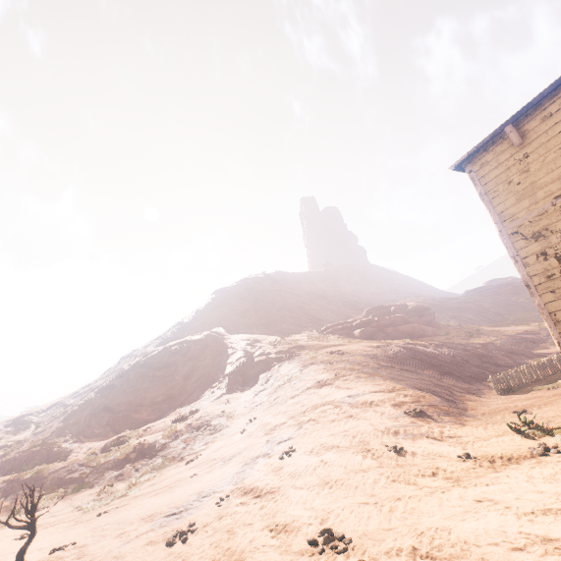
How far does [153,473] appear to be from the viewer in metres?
16.0

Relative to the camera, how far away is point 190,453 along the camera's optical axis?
54.4 ft

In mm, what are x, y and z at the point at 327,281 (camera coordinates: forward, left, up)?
(67865, -10292, -365)

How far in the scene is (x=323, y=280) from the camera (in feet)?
224

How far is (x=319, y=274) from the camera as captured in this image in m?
70.8

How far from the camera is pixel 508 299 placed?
177 ft

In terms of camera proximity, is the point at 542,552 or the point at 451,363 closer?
the point at 542,552

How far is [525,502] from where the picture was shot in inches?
207

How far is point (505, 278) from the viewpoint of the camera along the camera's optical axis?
67.8 m

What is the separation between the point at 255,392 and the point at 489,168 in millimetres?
18343

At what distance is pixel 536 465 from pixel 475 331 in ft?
95.6

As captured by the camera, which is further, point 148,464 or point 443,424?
point 148,464

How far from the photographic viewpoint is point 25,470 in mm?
22101

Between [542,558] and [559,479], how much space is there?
2651mm

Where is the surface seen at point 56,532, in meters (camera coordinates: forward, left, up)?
(11.04, 7.72, -8.71)

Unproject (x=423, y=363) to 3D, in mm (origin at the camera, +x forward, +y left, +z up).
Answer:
(20135, -9329, -5402)

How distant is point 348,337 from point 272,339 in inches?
305

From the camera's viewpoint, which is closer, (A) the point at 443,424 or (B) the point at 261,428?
(A) the point at 443,424

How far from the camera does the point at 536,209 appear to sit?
6.75 m

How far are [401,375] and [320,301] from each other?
40438 millimetres

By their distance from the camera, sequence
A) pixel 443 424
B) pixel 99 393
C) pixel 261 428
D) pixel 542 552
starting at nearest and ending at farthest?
1. pixel 542 552
2. pixel 443 424
3. pixel 261 428
4. pixel 99 393

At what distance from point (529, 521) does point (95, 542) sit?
10.4m

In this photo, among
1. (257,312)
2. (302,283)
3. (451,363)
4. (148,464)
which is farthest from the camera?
(302,283)
